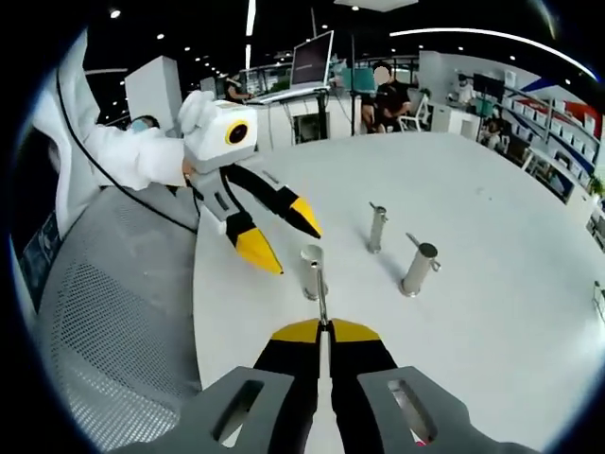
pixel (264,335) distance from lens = 17.7 centimetres
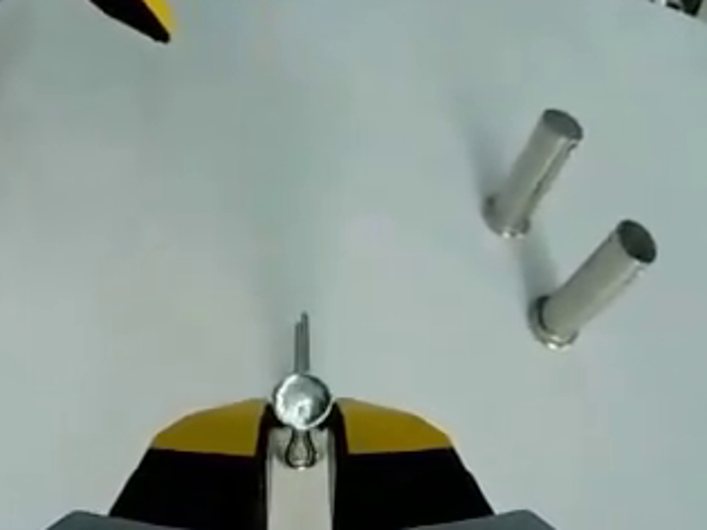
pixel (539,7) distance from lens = 38.9 centimetres
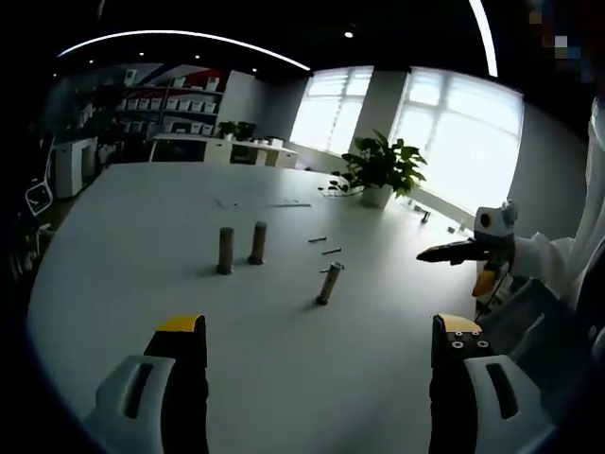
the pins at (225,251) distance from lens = 24.8 centimetres
